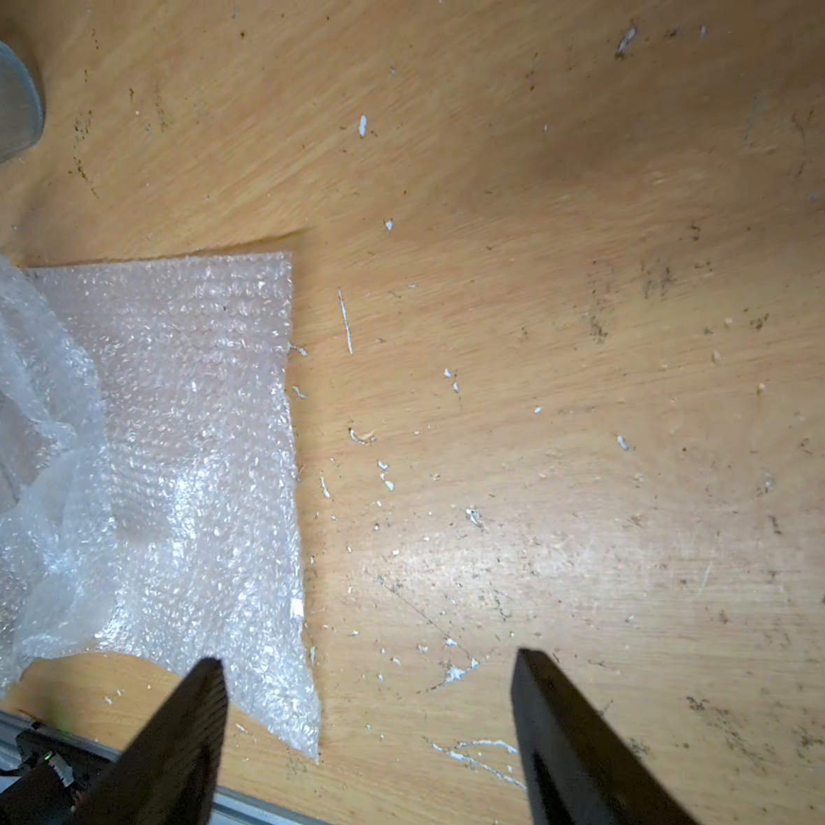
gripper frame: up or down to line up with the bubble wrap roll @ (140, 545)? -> Down.
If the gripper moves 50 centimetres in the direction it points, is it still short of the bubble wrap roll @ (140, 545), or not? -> No.
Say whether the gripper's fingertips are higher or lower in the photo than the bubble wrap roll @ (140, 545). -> Lower.
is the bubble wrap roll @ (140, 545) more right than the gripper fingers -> No.
